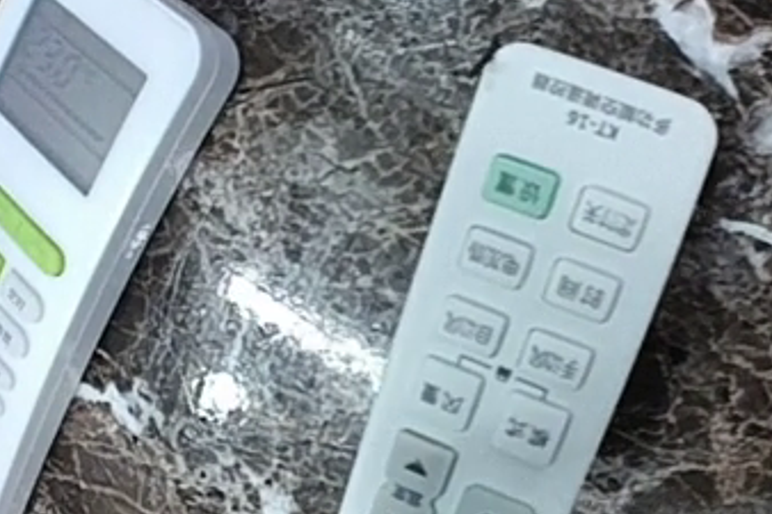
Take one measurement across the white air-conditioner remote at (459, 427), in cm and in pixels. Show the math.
Actual size: about 3.4 cm
Opposite edges: (378, 400), (585, 471)
Size in pixels = sqrt((585 - 378)^2 + (471 - 400)^2) = 219 px
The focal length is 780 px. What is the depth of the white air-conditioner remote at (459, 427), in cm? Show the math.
Distance from the camera = focal length * actual size / size in pixels = 780 * 3.4 / 219 = 12.1 cm
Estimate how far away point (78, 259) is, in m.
0.136
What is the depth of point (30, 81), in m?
0.134
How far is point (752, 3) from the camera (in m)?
0.119
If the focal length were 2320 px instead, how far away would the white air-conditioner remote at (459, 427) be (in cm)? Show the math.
Distance from the camera = focal length * actual size / size in pixels = 2320 * 3.4 / 219 = 36.0 cm
